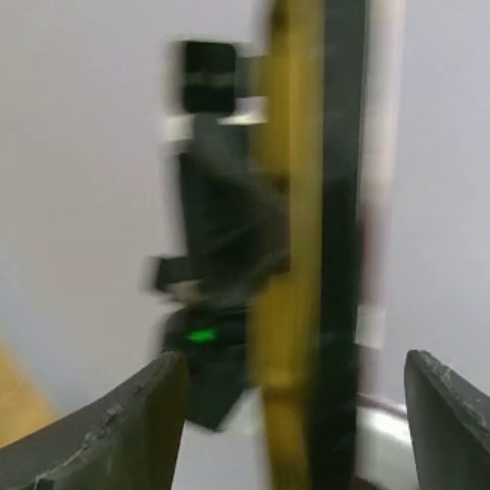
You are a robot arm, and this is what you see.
Prompt: Distance from the jaw tips to the lid at pixel (303,199) along the approach axis?
Response: I'd say 0.6 cm.

Prompt: aim check on the lid at pixel (303,199), tolerance 3 cm
True or false?
Response: false

